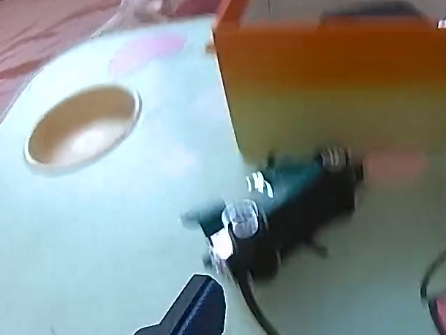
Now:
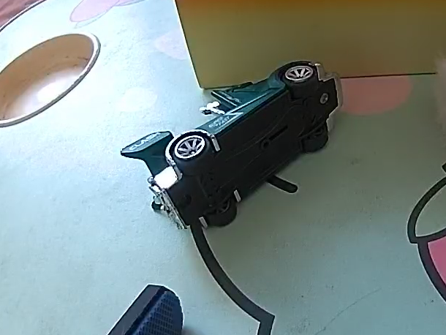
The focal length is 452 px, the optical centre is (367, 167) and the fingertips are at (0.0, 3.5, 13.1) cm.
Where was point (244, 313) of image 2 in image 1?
out of view
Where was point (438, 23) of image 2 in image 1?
out of view
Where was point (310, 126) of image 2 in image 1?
[340, 200]
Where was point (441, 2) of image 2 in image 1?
out of view
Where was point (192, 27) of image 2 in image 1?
[237, 107]
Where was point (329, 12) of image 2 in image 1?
[355, 99]
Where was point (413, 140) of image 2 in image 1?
[426, 211]
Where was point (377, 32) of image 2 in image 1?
[397, 116]
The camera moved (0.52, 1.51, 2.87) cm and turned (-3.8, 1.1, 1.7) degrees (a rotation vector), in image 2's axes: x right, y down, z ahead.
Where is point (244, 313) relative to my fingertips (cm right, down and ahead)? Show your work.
Match in image 1: out of view, so can't triangulate
Depth ≈ 11.6 cm
Right of the camera ≈ -3.4 cm
Down from the camera ≈ 4.0 cm
Offset = (right, down, depth) - fingertips = (-3.4, 4.0, 11.6) - (0.0, 3.5, 13.1) = (-3.4, 0.5, -1.5) cm
If I closed now, would that point be between the fingertips? maybe
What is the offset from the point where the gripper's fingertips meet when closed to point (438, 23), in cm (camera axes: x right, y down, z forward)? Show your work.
Match in image 1: out of view, so can't triangulate
Depth ≈ 16.2 cm
Right of the camera ≈ 2.7 cm
Down from the camera ≈ -5.4 cm
Offset = (right, down, depth) - fingertips = (2.7, -5.4, 16.2) - (0.0, 3.5, 13.1) = (2.7, -8.9, 3.1) cm
If I closed now, would that point be between the fingertips? no
